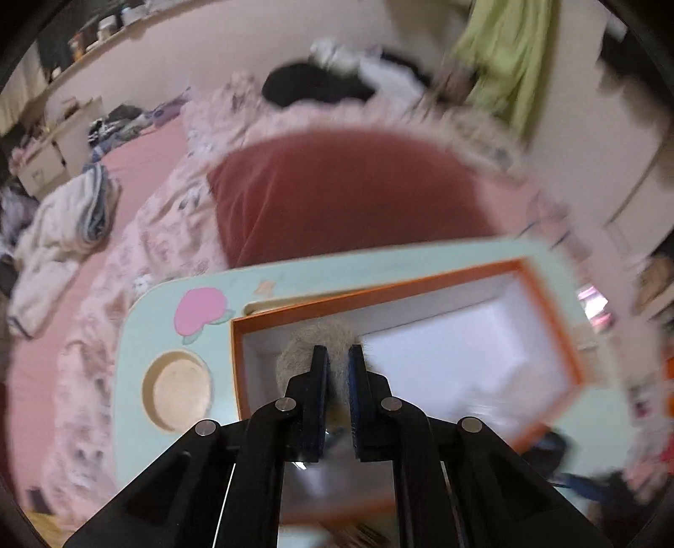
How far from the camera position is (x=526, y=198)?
589 mm

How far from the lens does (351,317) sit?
0.596ft

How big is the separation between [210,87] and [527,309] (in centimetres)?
129.7

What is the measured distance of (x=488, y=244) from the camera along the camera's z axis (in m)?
0.278

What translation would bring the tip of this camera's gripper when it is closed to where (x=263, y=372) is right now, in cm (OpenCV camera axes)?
(-5.2, 2.5, 4.3)

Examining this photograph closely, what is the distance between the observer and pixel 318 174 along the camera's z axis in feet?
0.800

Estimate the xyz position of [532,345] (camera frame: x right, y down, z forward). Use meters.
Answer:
(0.175, 0.052, 0.182)

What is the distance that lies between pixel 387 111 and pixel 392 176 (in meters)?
0.621

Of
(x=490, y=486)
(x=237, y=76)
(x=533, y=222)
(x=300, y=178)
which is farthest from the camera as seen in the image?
(x=237, y=76)

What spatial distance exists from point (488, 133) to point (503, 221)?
1.165ft

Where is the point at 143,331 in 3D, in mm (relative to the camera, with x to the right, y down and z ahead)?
(-196, 44, 209)

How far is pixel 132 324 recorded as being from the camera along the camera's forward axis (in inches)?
8.31

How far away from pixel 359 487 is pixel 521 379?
16.1 centimetres

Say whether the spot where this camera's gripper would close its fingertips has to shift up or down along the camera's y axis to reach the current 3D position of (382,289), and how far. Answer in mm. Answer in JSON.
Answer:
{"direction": "up", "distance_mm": 33}

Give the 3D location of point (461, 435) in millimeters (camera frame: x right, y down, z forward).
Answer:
(36, 43, 61)

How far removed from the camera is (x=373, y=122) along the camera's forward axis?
0.631 meters

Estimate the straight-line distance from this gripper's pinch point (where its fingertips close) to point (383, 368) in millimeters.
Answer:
82

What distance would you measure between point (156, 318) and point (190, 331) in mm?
48

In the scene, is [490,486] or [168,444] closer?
[490,486]

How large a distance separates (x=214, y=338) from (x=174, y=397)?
0.068 meters

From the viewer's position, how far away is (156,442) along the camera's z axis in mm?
151

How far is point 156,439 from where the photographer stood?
15.2 cm

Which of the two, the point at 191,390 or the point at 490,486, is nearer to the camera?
the point at 490,486

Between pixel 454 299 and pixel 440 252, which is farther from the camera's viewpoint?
pixel 440 252

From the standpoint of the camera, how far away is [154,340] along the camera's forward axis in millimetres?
204

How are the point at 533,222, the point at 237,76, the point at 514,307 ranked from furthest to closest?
the point at 237,76 → the point at 533,222 → the point at 514,307

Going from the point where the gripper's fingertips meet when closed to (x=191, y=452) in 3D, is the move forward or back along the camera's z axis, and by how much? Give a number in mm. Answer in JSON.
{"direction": "back", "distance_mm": 77}
